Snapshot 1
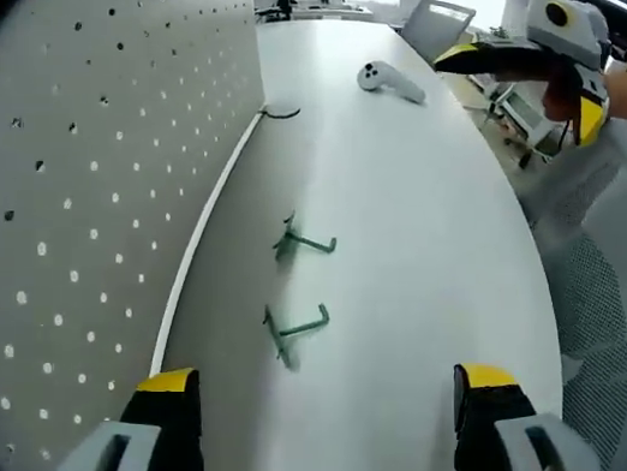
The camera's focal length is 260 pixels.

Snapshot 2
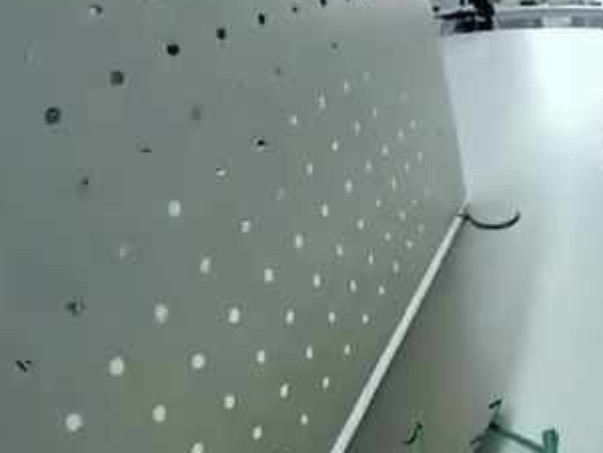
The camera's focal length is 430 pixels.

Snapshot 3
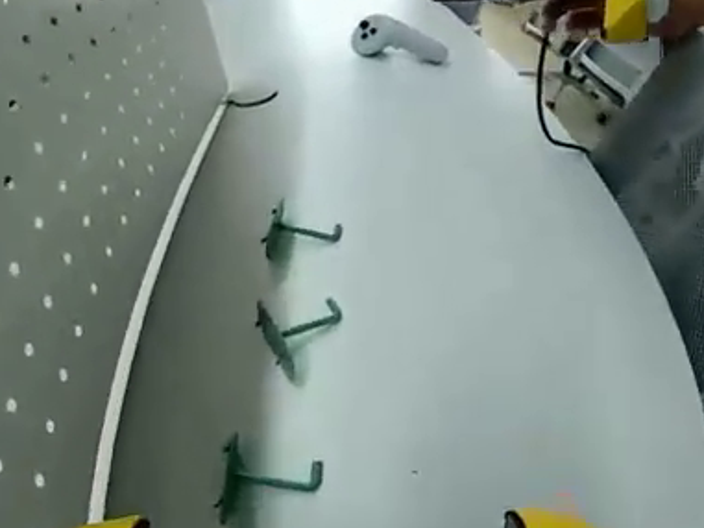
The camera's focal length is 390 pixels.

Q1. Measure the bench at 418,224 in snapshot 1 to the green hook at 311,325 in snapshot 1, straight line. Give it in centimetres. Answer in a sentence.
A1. The segment joining the bench at 418,224 in snapshot 1 and the green hook at 311,325 in snapshot 1 has a length of 13.4 cm.

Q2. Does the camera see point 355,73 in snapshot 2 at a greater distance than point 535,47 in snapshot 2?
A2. nope

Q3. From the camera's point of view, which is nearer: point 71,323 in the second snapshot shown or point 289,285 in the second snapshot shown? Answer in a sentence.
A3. Of point 71,323 in the second snapshot shown and point 289,285 in the second snapshot shown, the one in front from the camera's view is point 71,323 in the second snapshot shown.

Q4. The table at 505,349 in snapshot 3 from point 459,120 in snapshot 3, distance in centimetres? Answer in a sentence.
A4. Measured point to point, the table at 505,349 in snapshot 3 and point 459,120 in snapshot 3 are 24.0 cm apart.

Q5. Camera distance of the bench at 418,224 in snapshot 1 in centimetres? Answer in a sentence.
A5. From where the picture was taken, the bench at 418,224 in snapshot 1 is about 22.2 cm away.

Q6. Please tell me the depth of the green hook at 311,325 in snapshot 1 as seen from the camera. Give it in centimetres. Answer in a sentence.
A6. The z-distance from the camera to the green hook at 311,325 in snapshot 1 is 16.8 cm.

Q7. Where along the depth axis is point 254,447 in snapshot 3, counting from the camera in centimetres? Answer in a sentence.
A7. The camera is separated from point 254,447 in snapshot 3 by 16.5 cm.

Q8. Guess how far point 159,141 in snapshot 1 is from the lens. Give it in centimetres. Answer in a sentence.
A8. The distance from the camera to point 159,141 in snapshot 1 is 14.7 cm.

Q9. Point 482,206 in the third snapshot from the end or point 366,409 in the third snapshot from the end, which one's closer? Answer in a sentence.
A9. Of point 366,409 in the third snapshot from the end and point 482,206 in the third snapshot from the end, the one in front from the camera's view is point 366,409 in the third snapshot from the end.

